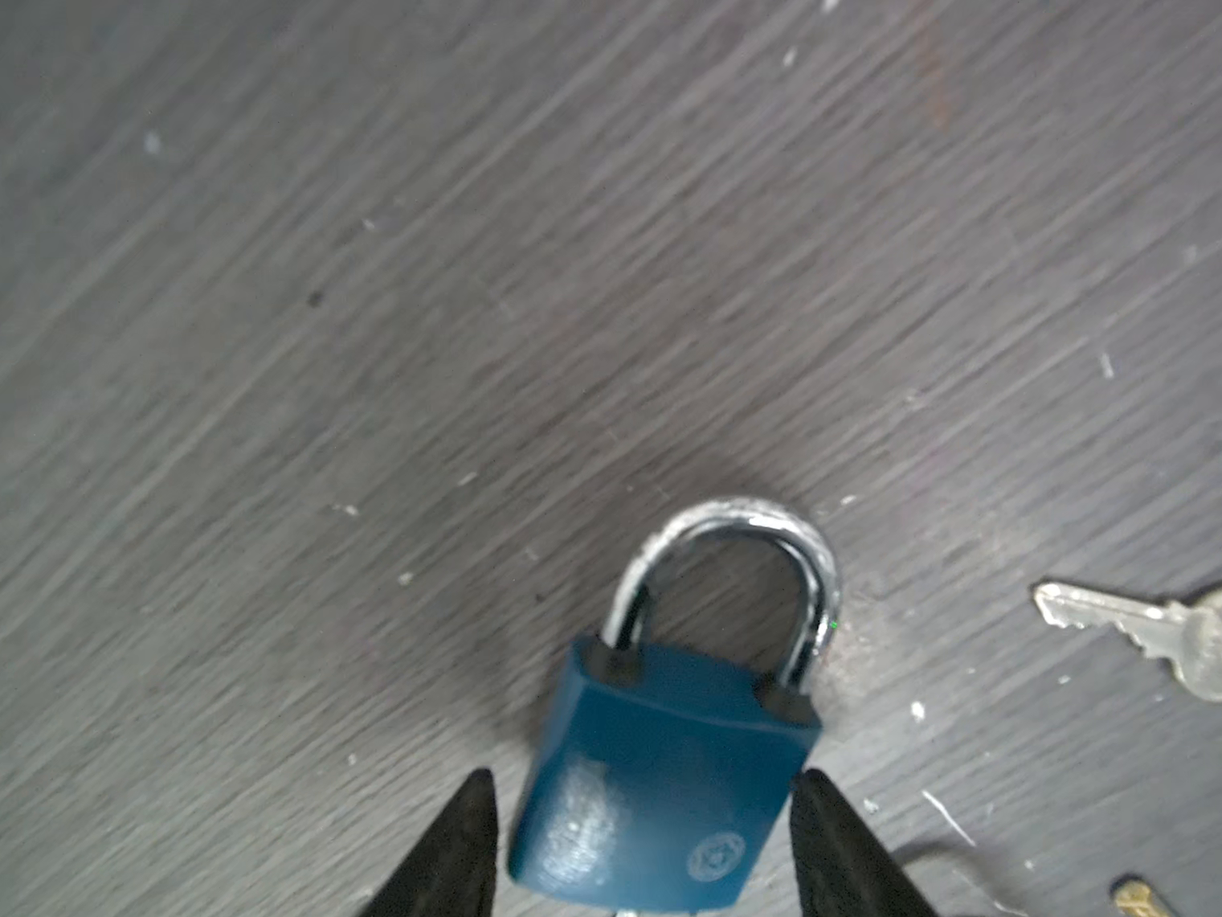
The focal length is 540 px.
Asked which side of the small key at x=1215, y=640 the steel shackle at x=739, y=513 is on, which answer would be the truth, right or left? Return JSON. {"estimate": "left"}
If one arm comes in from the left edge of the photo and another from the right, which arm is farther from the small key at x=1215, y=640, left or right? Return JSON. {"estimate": "left"}
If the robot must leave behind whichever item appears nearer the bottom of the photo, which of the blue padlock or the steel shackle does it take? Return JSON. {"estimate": "the steel shackle"}
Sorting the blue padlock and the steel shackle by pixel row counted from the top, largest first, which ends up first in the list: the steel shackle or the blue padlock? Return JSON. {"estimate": "the blue padlock"}
